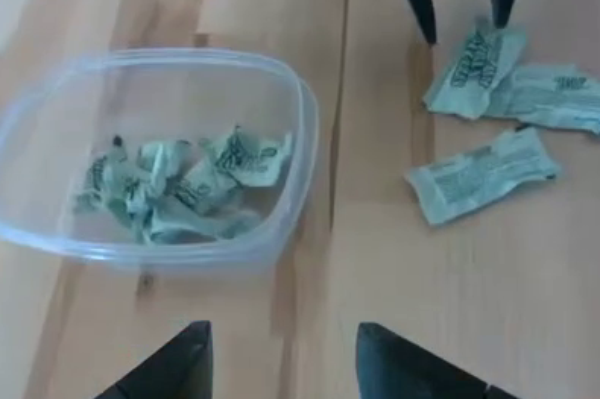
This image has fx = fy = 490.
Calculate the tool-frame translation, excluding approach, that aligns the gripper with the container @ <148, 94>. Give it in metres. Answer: left by 0.062 metres, then up by 0.047 metres
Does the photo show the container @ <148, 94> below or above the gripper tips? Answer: above
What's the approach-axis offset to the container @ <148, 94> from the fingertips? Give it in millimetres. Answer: 191 millimetres
